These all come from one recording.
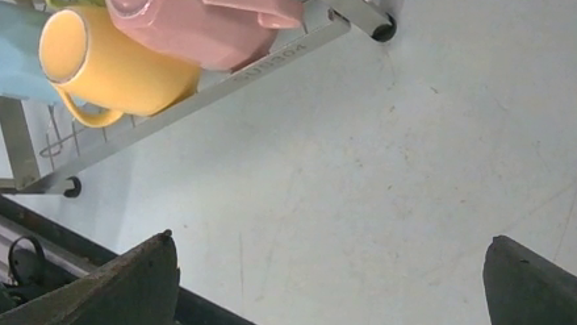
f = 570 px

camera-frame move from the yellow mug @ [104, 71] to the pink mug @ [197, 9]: 0.076 meters to the right, 0.034 meters up and 0.035 meters back
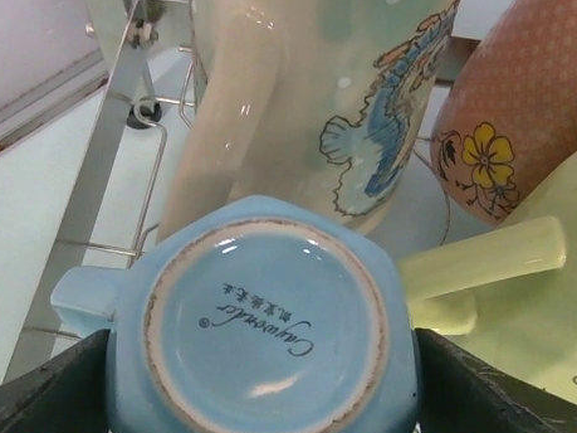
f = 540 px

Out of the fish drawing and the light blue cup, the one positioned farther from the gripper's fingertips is the fish drawing.
